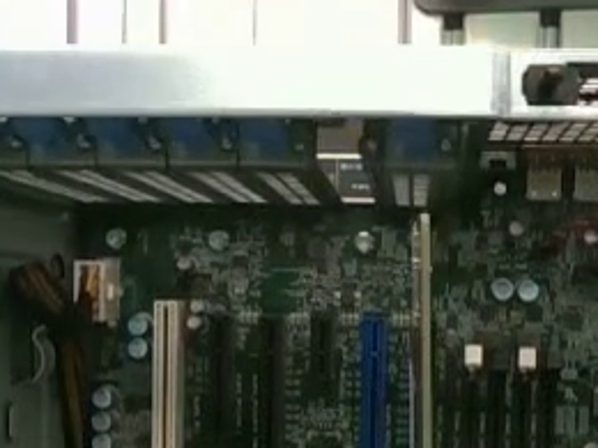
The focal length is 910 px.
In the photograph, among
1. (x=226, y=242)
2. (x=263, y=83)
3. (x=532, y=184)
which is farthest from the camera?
(x=226, y=242)

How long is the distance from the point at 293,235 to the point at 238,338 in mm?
47

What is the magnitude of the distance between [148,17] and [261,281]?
0.123 meters

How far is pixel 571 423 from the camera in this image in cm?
34.5

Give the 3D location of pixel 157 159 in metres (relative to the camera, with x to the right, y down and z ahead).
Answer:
(-0.039, -0.017, 0.264)

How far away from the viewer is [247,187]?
312 millimetres

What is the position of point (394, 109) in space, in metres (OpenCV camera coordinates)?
(0.022, -0.026, 0.214)

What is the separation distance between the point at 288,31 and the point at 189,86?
0.180 m

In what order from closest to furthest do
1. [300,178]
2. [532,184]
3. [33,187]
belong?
[300,178] < [33,187] < [532,184]

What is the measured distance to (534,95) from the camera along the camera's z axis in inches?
8.30

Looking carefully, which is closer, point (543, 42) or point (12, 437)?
point (12, 437)

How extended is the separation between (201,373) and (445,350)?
0.098m

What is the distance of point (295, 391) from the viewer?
361 millimetres

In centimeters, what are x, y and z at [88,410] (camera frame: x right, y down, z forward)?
(-8.5, 7.5, 36.7)

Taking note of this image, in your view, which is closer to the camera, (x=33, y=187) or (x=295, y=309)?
(x=33, y=187)

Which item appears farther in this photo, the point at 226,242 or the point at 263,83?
the point at 226,242

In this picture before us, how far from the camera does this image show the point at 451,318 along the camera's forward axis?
35.6cm

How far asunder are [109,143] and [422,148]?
0.086 meters

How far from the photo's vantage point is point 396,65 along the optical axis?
0.214 m

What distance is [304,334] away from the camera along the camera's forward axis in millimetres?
362

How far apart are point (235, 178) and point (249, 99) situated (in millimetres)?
71

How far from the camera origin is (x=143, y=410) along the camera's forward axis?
1.207ft

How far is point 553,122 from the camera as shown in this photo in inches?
8.48
